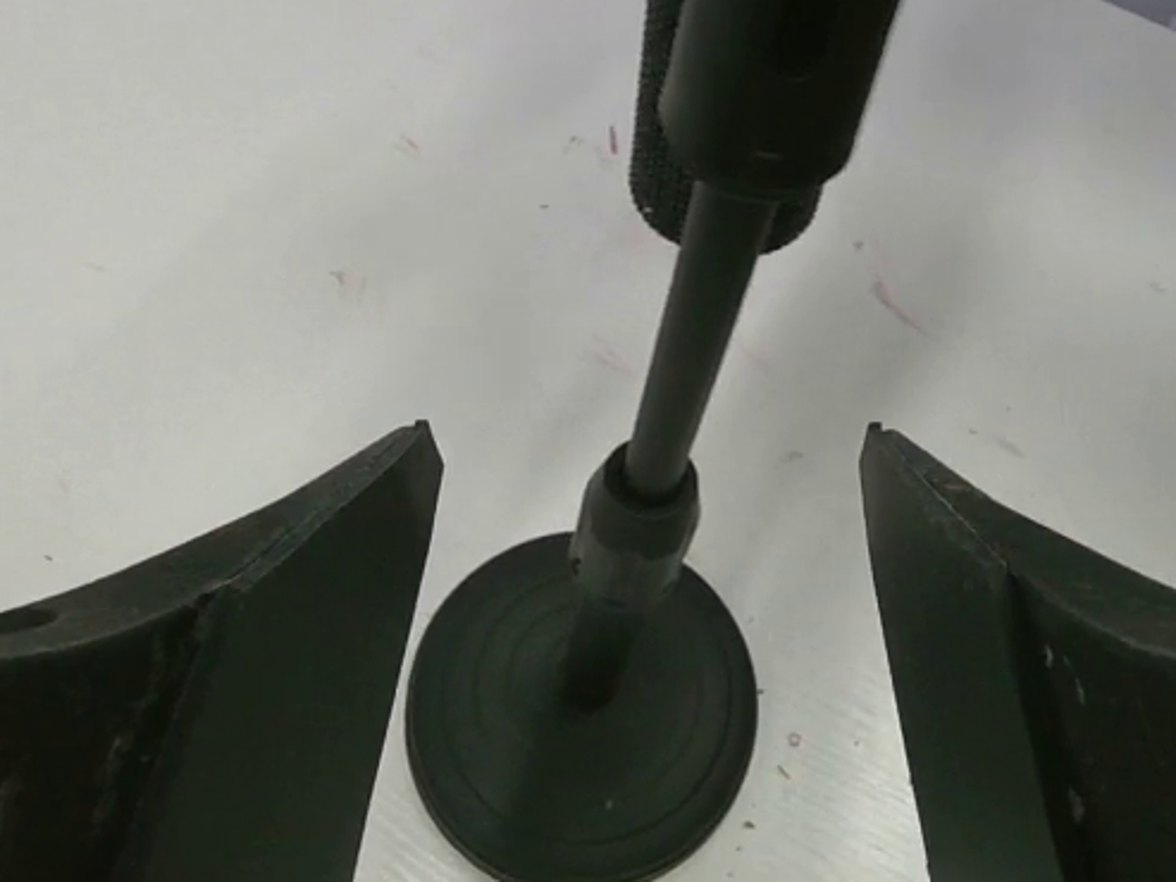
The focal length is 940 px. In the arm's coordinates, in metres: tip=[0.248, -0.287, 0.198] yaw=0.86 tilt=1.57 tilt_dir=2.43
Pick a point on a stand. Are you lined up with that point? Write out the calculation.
Stand: at (583, 682)
Going straight down, the gripper lands at: (619, 591)
Offset right in the picture ≈ -0.002 m
Offset up in the picture ≈ 0.018 m (as if seen from straight overhead; perspective puts the point's pixel below the landing spot)
Picture right, in the arm's axes = (cos(yaw), sin(yaw)) = (cos(0.86), sin(0.86)) = (0.652, 0.758)
Picture up, in the arm's axes = (-sin(yaw), cos(yaw)) = (-0.758, 0.652)
Move = offset right · picture right + offset up · picture up = -0.002 · (0.652, 0.758) + 0.018 · (-0.758, 0.652) = (-0.015, 0.010) m
New position = tip + move = (0.248, -0.287) + (-0.015, 0.010) = (0.233, -0.277) m
Length of the move = √((-0.015)² + 0.010²) = 0.018 m
Lined up (within 0.02 m)? 0.018 < 0.02, so yes
